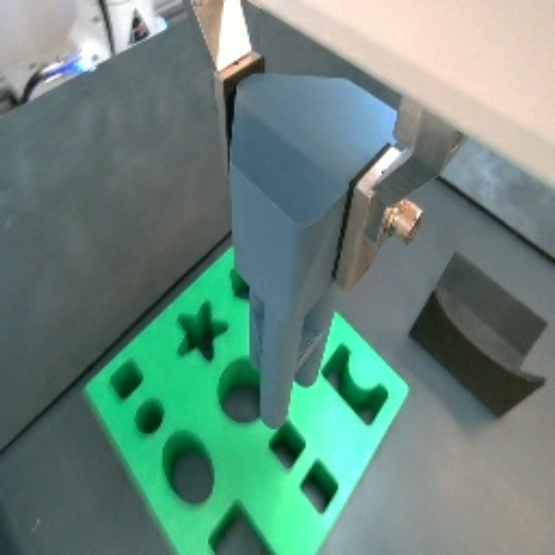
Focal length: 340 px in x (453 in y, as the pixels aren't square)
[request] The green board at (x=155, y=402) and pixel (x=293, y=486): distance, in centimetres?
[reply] It's about 14.3 centimetres.
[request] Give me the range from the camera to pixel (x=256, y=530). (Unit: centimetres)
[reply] Approximately 27.9 centimetres.
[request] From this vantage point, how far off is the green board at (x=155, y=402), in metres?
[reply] Approximately 0.326 metres.
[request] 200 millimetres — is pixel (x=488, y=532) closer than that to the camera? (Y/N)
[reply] N.
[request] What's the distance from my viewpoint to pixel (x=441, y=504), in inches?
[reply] It's roughly 13.3 inches from the lens.
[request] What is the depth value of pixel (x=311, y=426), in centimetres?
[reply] Estimated at 31.6 centimetres.
